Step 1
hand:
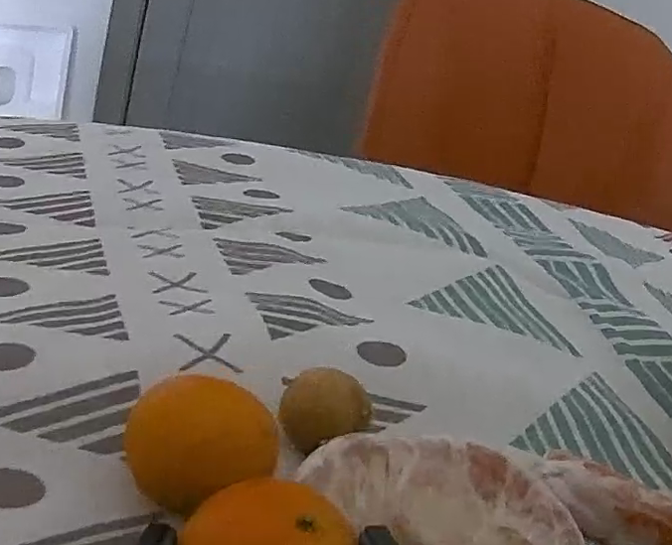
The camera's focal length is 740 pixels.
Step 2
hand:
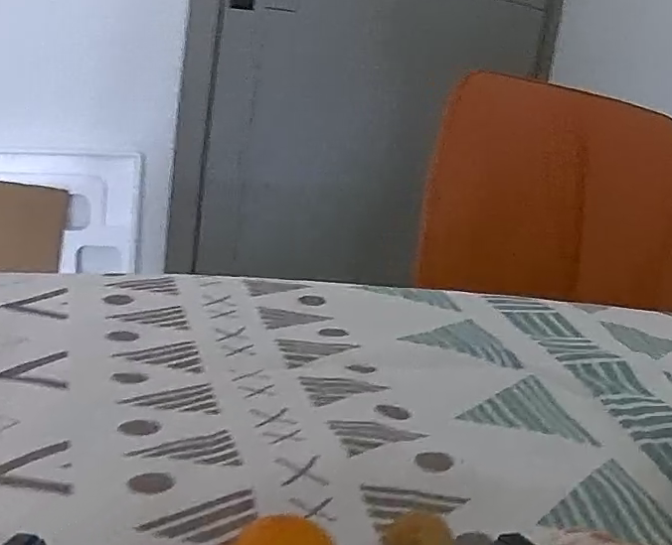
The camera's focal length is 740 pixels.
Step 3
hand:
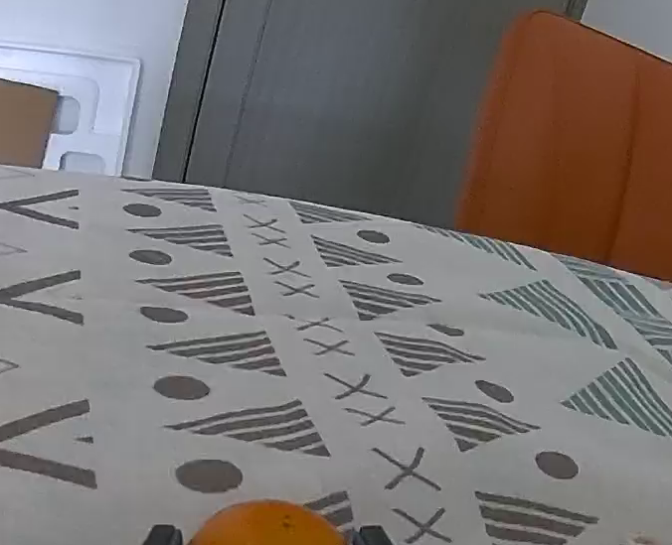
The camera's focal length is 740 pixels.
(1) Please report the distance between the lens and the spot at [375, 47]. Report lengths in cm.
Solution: 159.0cm
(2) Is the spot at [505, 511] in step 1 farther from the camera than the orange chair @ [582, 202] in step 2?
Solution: No
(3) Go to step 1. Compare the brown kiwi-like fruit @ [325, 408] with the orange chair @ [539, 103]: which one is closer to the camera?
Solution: The brown kiwi-like fruit
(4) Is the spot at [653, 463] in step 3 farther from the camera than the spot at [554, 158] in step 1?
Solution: No
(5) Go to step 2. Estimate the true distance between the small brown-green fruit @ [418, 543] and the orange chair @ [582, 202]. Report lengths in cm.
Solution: 68.1cm
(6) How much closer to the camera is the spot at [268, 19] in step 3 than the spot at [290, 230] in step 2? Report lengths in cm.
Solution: 25.1cm
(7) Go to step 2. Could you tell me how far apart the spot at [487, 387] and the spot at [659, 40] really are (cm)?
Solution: 126.6cm
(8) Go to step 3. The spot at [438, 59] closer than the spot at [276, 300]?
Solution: No
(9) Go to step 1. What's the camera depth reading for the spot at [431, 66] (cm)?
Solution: 66.8cm
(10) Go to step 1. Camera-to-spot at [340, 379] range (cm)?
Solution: 21.1cm
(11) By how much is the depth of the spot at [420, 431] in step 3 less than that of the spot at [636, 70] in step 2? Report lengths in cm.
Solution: 121.5cm
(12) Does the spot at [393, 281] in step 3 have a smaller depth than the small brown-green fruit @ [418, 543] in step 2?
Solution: No
